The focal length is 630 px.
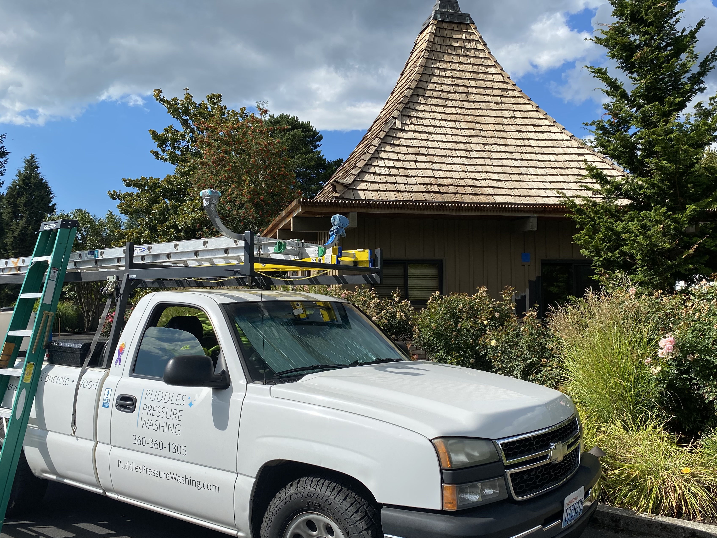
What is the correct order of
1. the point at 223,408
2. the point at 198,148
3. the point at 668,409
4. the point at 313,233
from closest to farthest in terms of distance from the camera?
the point at 223,408
the point at 668,409
the point at 313,233
the point at 198,148

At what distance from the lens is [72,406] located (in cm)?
456

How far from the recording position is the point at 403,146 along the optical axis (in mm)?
12088

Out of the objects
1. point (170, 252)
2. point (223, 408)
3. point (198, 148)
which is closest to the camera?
point (223, 408)

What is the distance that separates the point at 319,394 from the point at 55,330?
15.2 metres

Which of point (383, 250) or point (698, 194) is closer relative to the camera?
point (698, 194)

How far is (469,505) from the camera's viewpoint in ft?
9.69

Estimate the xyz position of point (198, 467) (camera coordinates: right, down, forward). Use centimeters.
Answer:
(-95, 118, 375)

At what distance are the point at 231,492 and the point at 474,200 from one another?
8488mm

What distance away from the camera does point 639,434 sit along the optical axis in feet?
17.3

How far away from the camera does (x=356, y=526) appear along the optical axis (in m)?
3.01

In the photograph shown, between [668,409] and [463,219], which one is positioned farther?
[463,219]

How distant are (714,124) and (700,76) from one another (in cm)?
127

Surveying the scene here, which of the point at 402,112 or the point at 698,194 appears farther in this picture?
the point at 402,112

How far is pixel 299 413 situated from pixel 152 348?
148cm

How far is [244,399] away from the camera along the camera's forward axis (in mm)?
3612

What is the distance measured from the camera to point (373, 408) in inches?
125

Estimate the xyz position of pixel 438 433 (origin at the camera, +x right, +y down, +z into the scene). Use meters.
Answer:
(0.38, 0.78, 2.98)

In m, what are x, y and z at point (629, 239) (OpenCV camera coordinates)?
(4.26, -0.46, 9.80)

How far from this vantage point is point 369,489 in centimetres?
308

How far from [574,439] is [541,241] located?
8.82 meters

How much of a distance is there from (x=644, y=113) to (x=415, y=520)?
30.5ft

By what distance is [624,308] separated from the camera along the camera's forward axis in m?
6.62
